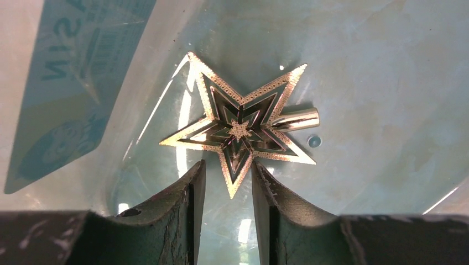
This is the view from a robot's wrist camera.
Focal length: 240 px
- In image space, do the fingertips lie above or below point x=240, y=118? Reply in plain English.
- In the image, the fingertips are below point x=240, y=118.
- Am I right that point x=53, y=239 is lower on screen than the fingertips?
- Yes.
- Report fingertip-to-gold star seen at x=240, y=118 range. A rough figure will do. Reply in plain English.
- Straight-line range from the fingertips to the gold star seen at x=240, y=118: 3 cm.
